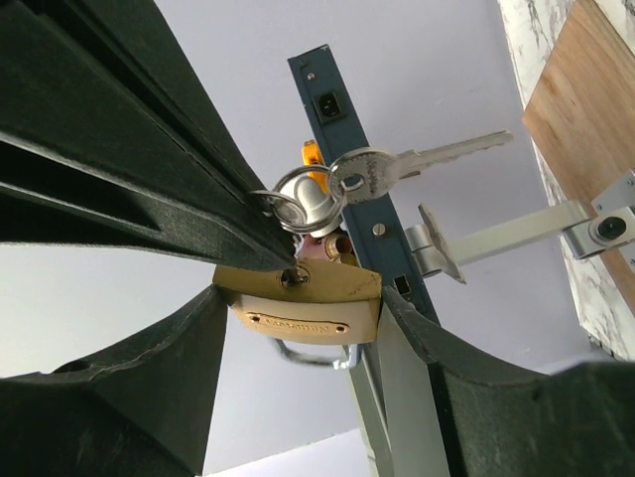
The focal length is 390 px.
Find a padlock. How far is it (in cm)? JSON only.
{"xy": [320, 302], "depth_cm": 12.4}
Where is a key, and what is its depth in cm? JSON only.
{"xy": [369, 171], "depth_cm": 10.3}
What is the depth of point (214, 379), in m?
0.119
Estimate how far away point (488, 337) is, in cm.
72.2
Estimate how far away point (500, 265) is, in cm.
68.3
